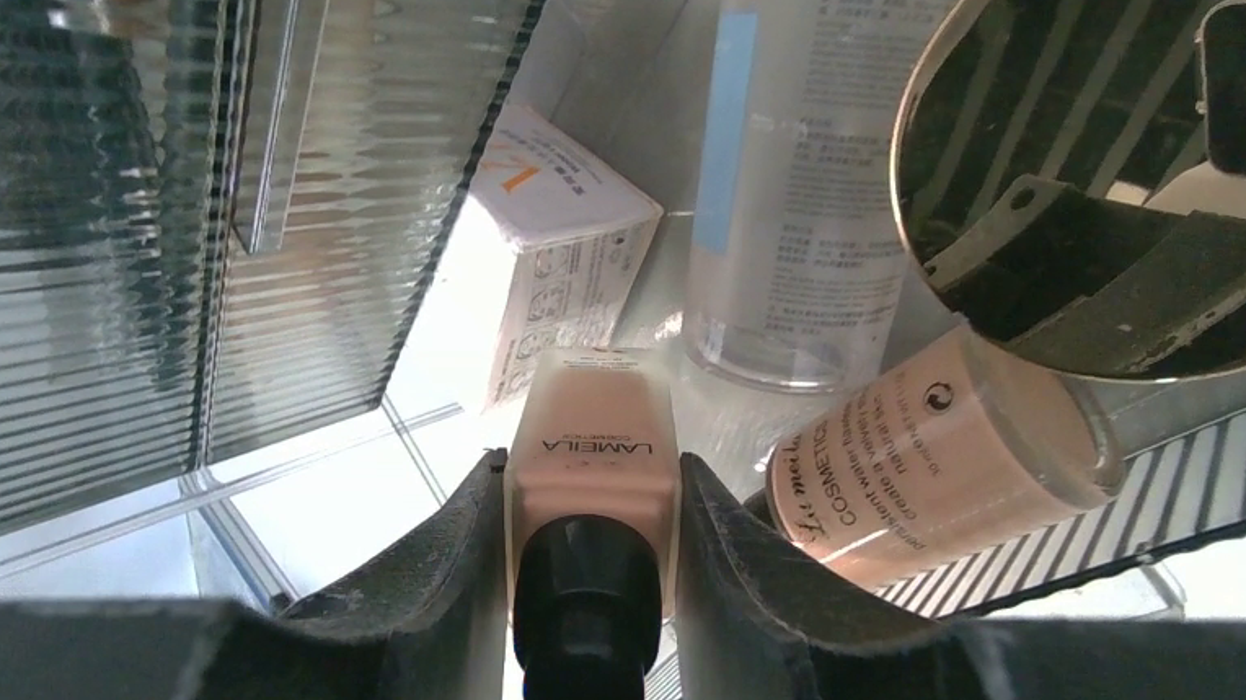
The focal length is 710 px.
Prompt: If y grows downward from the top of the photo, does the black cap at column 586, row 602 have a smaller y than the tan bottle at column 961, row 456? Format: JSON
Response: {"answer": "no"}

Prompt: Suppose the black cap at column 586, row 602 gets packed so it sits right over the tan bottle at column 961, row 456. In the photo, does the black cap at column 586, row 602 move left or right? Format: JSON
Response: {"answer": "right"}

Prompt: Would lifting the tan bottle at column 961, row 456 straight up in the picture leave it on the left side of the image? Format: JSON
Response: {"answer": "no"}

